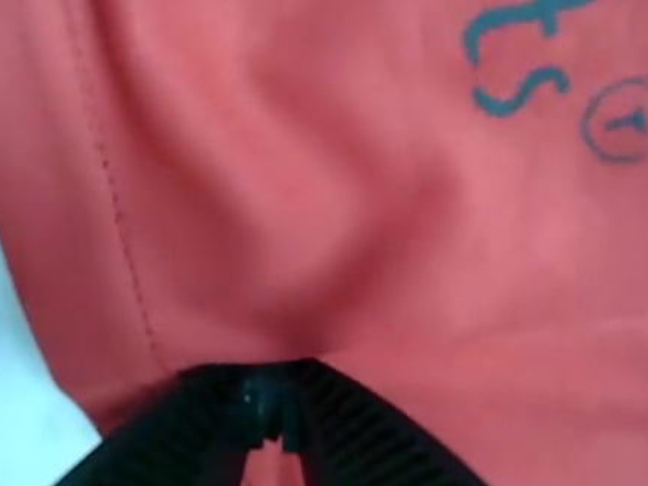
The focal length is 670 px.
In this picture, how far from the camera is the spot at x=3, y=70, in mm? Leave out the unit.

95

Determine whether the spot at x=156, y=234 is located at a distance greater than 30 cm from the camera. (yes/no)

no

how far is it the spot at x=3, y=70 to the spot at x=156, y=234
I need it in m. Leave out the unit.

0.03

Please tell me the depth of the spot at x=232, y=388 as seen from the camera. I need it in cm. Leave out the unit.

11

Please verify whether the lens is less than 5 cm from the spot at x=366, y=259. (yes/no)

no

